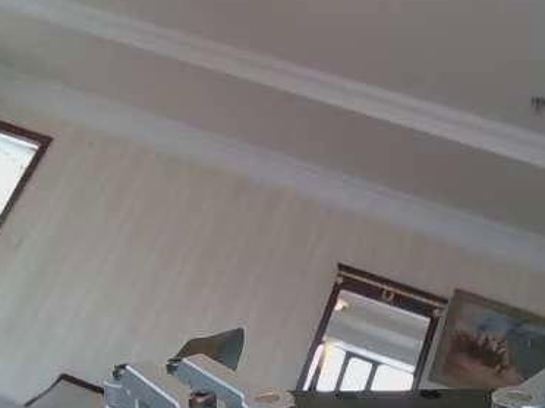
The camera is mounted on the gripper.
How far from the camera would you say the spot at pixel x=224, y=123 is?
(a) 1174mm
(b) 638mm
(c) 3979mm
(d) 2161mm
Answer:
(c) 3979mm
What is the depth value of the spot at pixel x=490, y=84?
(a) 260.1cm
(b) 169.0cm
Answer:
(a) 260.1cm
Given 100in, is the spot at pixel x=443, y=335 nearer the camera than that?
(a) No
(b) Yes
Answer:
(a) No
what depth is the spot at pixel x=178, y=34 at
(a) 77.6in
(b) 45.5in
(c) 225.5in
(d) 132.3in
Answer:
(d) 132.3in
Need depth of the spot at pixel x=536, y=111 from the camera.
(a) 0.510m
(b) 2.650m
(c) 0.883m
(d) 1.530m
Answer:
(b) 2.650m
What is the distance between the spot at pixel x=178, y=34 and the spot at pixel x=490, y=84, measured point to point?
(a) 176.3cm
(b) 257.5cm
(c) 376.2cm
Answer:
(a) 176.3cm
